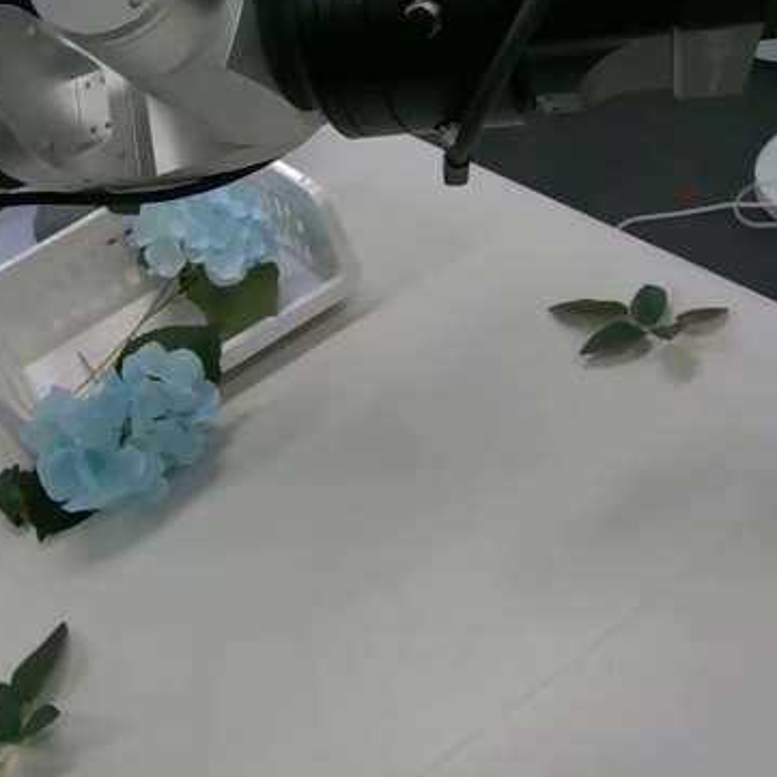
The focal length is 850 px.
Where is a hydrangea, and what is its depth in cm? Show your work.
Location: (224, 233)
Edges: (144, 255), (270, 227)
Size in the image = √((270 - 144)² + (255 - 227)²) = 129 px
True size ≈ 12.2 cm
Depth = focal length · true size / size in the image = 850 · 12.2 / 129 = 80.4 cm
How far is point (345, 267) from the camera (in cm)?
83.5
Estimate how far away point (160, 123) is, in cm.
31.2
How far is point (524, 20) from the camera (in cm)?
23.2
